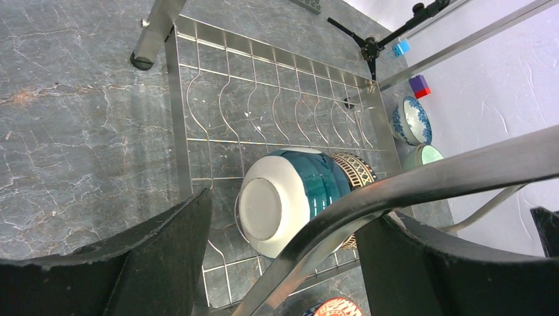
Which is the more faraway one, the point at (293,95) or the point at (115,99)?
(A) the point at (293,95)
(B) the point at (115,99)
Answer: (A)
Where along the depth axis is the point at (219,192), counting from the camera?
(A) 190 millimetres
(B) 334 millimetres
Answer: (B)
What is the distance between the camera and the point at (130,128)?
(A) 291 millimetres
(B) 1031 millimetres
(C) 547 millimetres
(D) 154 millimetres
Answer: (A)
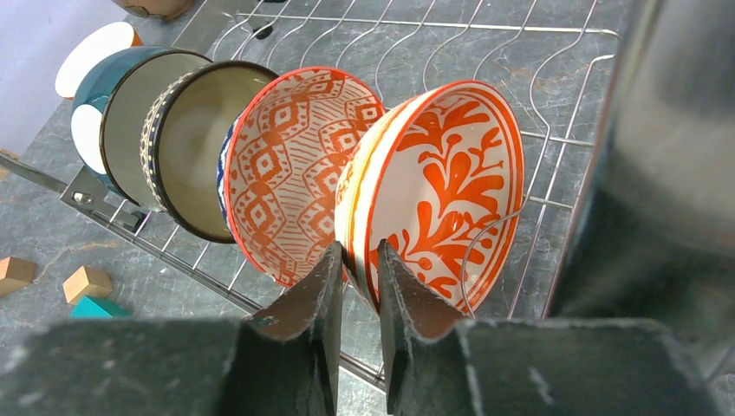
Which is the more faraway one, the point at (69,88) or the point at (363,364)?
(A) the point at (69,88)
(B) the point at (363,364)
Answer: (A)
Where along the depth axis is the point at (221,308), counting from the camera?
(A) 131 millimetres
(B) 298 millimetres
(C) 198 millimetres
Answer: (B)
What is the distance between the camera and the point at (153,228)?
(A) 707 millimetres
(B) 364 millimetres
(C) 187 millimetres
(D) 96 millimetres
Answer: (B)
